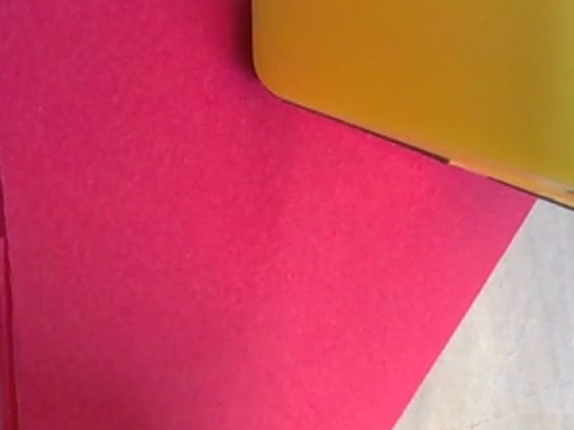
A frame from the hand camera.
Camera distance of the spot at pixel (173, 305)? 0.08 meters
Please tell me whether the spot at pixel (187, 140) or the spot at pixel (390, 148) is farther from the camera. the spot at pixel (390, 148)
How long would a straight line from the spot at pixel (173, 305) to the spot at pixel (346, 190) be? 0.03 meters
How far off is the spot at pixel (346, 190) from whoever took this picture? 0.10 meters
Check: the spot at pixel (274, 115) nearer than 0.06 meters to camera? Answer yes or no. no
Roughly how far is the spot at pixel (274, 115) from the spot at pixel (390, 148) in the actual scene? 0.02 meters
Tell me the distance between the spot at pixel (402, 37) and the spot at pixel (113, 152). 0.03 meters
